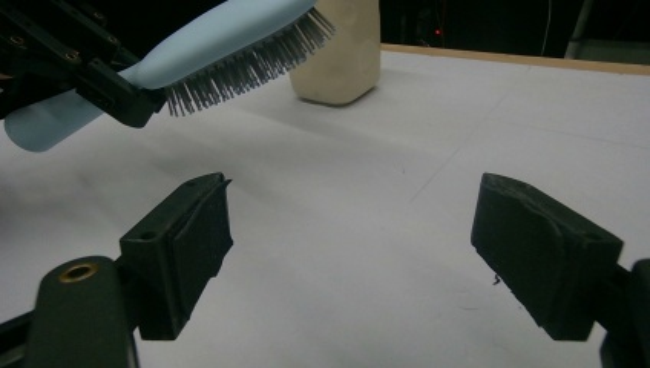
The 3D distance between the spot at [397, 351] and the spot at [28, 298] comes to 20.1 centimeters.
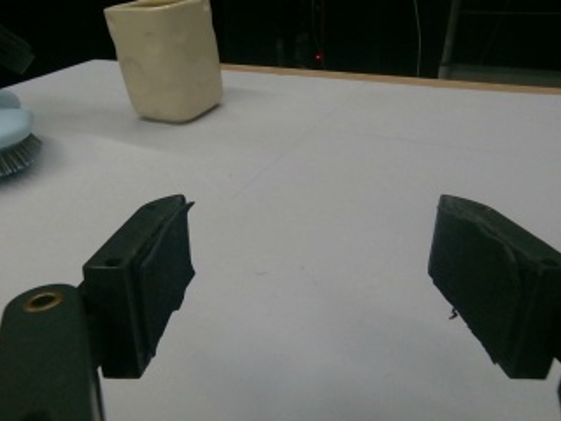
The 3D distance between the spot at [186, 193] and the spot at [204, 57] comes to 17.1 centimeters.
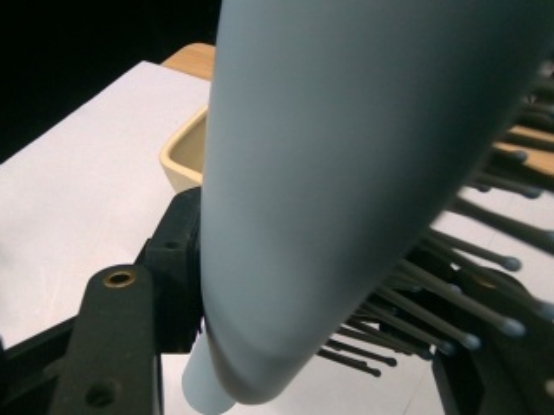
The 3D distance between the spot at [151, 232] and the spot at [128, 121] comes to 19.6 centimeters.
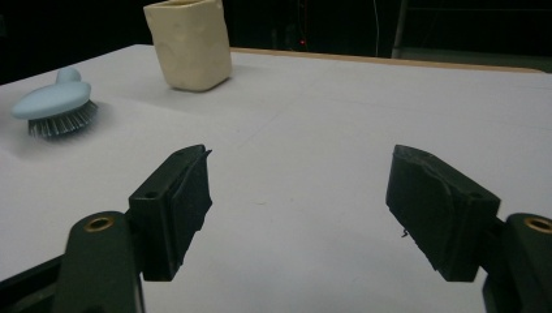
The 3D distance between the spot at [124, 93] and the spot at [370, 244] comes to 39.5 centimeters.
